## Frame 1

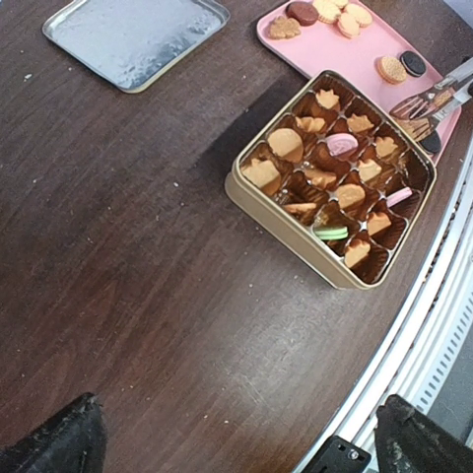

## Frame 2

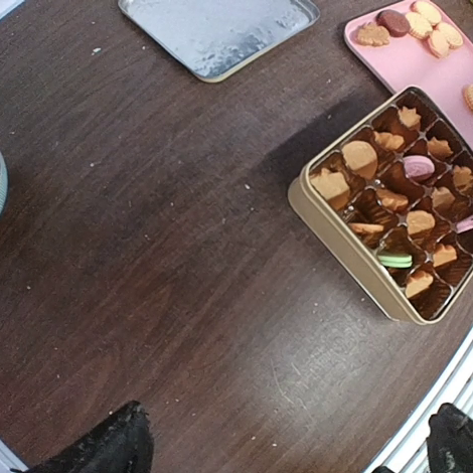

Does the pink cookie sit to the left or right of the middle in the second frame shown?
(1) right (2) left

(1)

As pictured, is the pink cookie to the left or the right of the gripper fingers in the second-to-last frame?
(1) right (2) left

(1)

